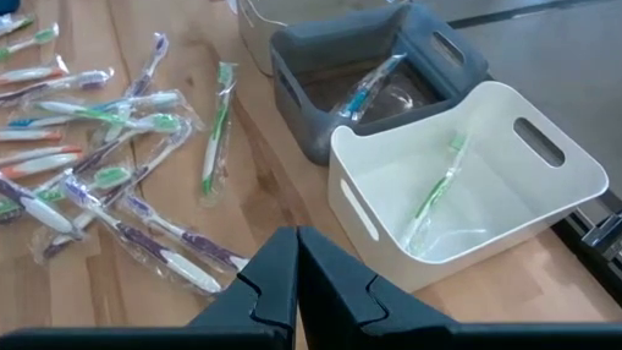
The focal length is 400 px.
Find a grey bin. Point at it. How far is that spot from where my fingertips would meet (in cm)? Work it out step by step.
Where the fingertips would meet: pixel (303, 245), depth ≈ 10.9 cm
Grey bin: pixel (325, 53), depth ≈ 45.4 cm
Forward = object depth - fingertip depth = 45.4 - 10.9 = 34.5 cm
Right of the fingertips ≈ 5.9 cm
Down from the fingertips ≈ -16.1 cm
Total distance = sqrt(forward^2 + right^2 + down^2) = sqrt(34.5^2 + 5.9^2 + (-16.1)^2) = 38.5 cm
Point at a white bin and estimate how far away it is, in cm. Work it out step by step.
Pixel: (516, 190)
Opposite edges: (342, 224), (557, 127)
Size in pixels = sqrt((557 - 342)^2 + (224 - 127)^2) = 236 px
Actual size ≈ 20.6 cm
Depth = focal length * actual size / size in pixels = 400 * 20.6 / 236 = 34.9 cm
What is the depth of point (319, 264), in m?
0.081
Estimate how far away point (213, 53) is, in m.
0.521
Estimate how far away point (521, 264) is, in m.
0.351
